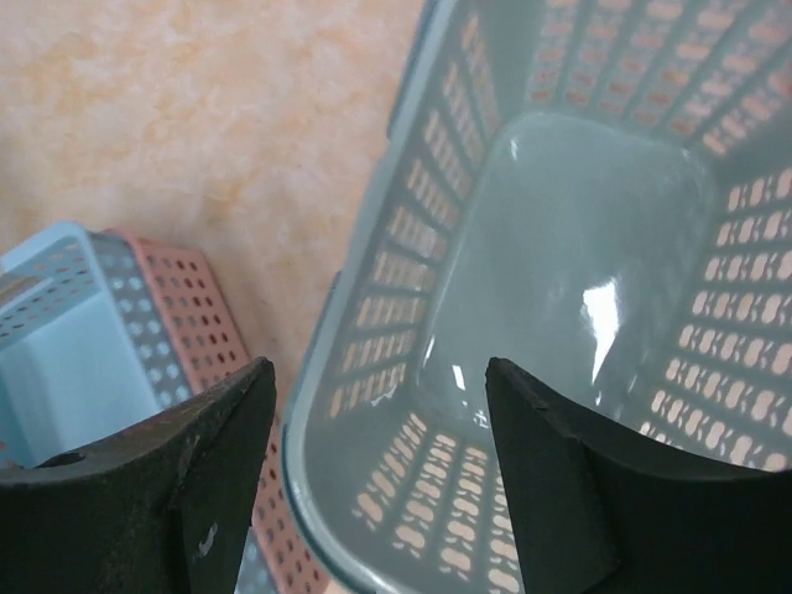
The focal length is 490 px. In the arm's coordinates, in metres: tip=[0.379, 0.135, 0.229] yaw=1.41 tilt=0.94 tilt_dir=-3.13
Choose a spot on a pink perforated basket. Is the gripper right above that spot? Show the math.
Pink perforated basket: pixel (204, 337)
Spot straight below the gripper: (453, 343)
Offset right in the image ≈ -0.160 m
Offset up in the image ≈ 0.003 m
Image right, in the arm's axes = (cos(yaw), sin(yaw)) = (cos(1.41), sin(1.41)) = (0.160, 0.987)
Image up, in the arm's axes = (-sin(yaw), cos(yaw)) = (-0.987, 0.160)
Move = offset right × image right + offset up × image up = -0.160 × (0.160, 0.987) + 0.003 × (-0.987, 0.160) = (-0.029, -0.157) m
Target = tip + move = (0.379, 0.135) + (-0.029, -0.157) = (0.350, -0.022) m
Distance to move = √((-0.029)² + (-0.157)²) = 0.160 m
Lined up (within 0.02 m)? 0.160 ≥ 0.02, so no
